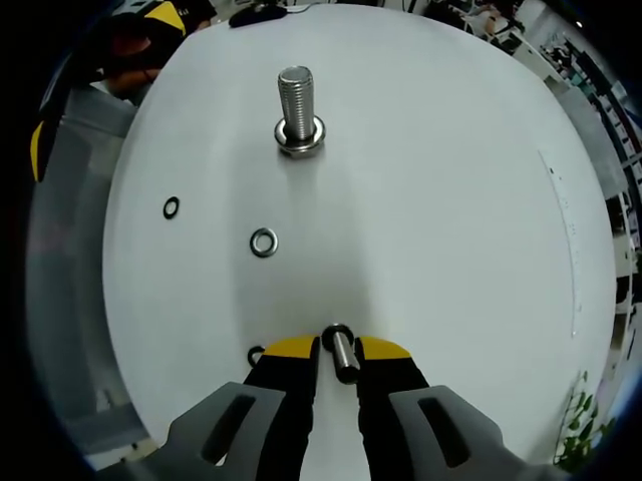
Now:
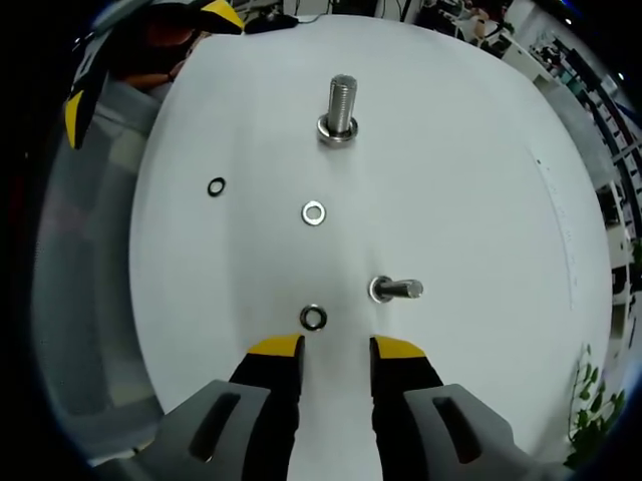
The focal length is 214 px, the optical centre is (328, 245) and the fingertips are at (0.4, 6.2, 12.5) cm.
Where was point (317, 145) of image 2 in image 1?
[278, 156]
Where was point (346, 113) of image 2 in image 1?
[306, 116]
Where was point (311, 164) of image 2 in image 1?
[271, 179]
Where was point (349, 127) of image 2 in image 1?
[313, 133]
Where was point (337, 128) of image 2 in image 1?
[298, 135]
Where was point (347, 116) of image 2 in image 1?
[308, 119]
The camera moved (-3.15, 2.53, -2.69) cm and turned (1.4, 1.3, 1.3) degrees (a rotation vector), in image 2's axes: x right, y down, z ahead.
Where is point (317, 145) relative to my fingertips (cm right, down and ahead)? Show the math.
Same point in image 1: (278, 156)
Lens distortion: small
Without the rotation = (278, 156) rotated by (-1.4, -1.3, -1.3) degrees = (271, 163)
Disparity in x = 271 - 317 = -46 px
Pixels from centre = 271 - 328 = -57 px
Depth = (focal length × move right - pixels from centre × move ahead) / disparity = (214 × (-3.15) - (-57) × (-2.69)) / (-46) = (-674.1 - 153.33) / (-46) = -827.43 / (-46) = 18.0 cm
Right of the camera ≈ -1.0 cm
Down from the camera ≈ -9.1 cm
From the fingertips = (right, down, depth) - fingertips = (-1.0, -9.1, 18.0) - (0.4, 6.2, 12.5) = (-1.4, -15.3, 5.5) cm
If I closed now, would that point be between the fingertips? no
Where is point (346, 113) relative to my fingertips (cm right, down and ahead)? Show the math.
Same point in image 1: (306, 116)
Lens distortion: too large to triangulate
Estimated depth ≈ 14.1 cm
Right of the camera ≈ 1.4 cm
Down from the camera ≈ -10.1 cm
From the fingertips = (right, down, depth) - fingertips = (1.4, -10.1, 14.1) - (0.4, 6.2, 12.5) = (1.0, -16.3, 1.6) cm
If I closed now, would that point be between the fingertips? no
